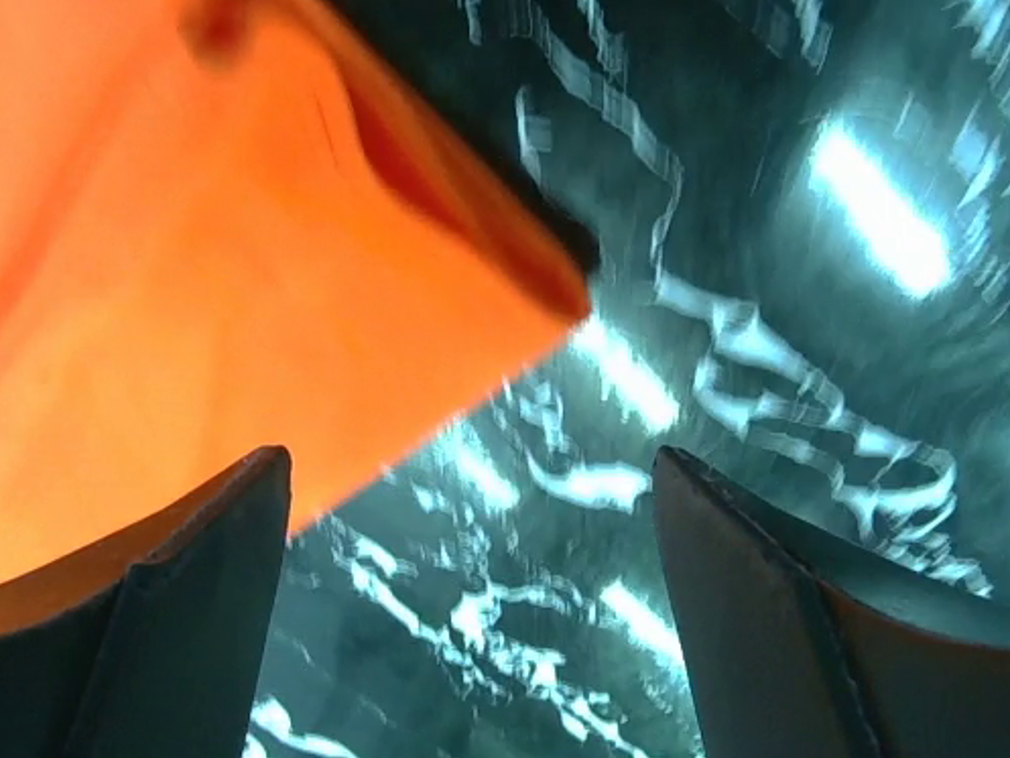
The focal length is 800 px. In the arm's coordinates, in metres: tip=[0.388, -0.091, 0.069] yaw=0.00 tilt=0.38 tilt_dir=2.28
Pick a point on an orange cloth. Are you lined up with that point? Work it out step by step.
Orange cloth: pixel (147, 230)
Going straight down, the gripper lands at: (521, 332)
Gap right in the image ≈ -0.103 m
Gap up in the image ≈ 0.012 m
Image right, in the arm's axes = (cos(yaw), sin(yaw)) = (cos(0.00), sin(0.00)) = (1.000, 0.000)
Image up, in the arm's axes = (-sin(yaw), cos(yaw)) = (0.000, 1.000)
Move = gap right × image right + gap up × image up = -0.103 × (1.000, 0.000) + 0.012 × (0.000, 1.000) = (-0.103, 0.012) m
Goal = tip + move = (0.388, -0.091) + (-0.103, 0.012) = (0.285, -0.079) m
Distance to move = √((-0.103)² + 0.012²) = 0.104 m
Lined up (within 0.02 m)? 0.104 ≥ 0.02, so no
